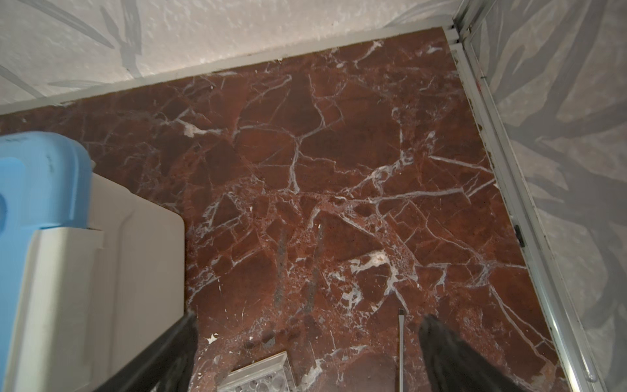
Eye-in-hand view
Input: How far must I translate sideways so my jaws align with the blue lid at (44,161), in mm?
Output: left 176
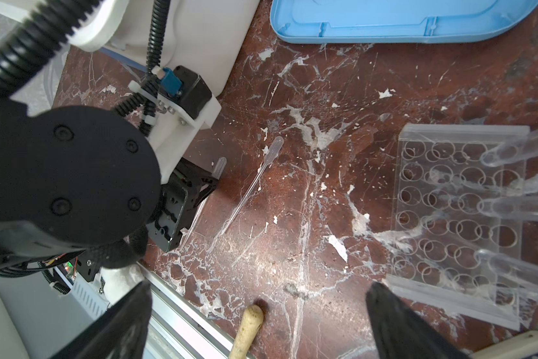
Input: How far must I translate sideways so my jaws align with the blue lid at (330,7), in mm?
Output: right 91
